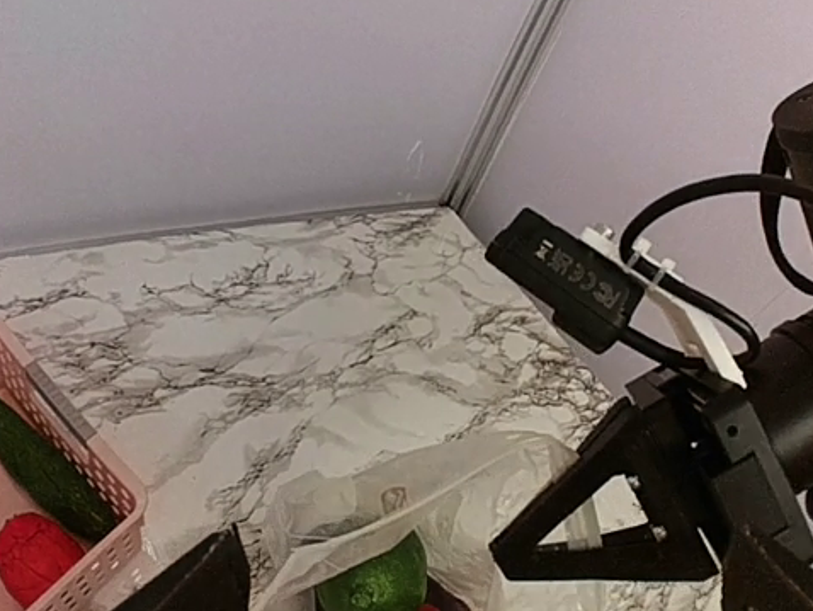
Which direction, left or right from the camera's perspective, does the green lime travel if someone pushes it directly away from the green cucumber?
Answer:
Right
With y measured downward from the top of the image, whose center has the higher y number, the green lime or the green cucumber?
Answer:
The green lime
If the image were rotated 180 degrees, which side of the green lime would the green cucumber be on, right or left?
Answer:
Right
